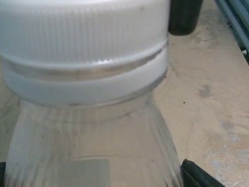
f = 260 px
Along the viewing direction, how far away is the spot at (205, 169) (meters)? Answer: 0.243 meters from the camera.
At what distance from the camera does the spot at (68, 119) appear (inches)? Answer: The depth is 2.3 inches.
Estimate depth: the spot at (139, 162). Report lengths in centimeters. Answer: About 6.7 centimeters from the camera.
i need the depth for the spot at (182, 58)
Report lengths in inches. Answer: Roughly 14.9 inches.
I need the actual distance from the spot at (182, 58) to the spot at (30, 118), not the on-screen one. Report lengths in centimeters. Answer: The distance is about 33.8 centimeters.
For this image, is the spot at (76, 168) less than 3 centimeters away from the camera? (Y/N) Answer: N
